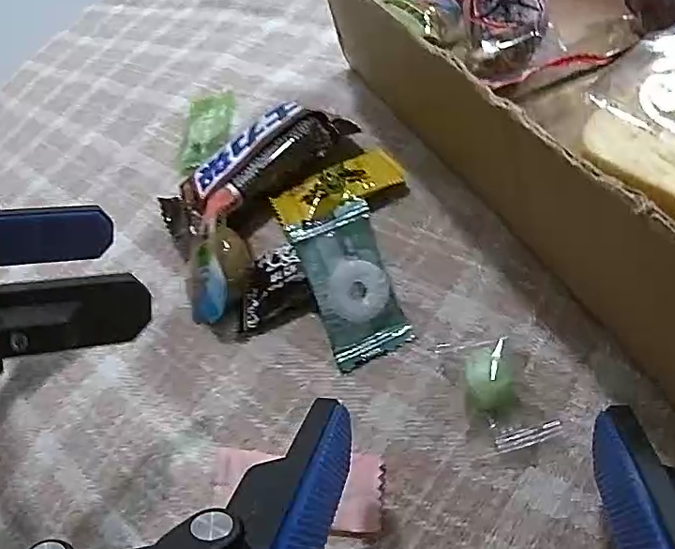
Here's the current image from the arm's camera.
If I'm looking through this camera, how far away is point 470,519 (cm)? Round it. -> 14 cm.
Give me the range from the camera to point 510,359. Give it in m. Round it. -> 0.16 m.
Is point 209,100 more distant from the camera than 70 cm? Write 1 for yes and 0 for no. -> 0
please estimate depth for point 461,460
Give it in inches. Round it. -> 6 in.
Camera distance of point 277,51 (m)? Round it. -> 0.30 m.
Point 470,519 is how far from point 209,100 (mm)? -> 226 mm.
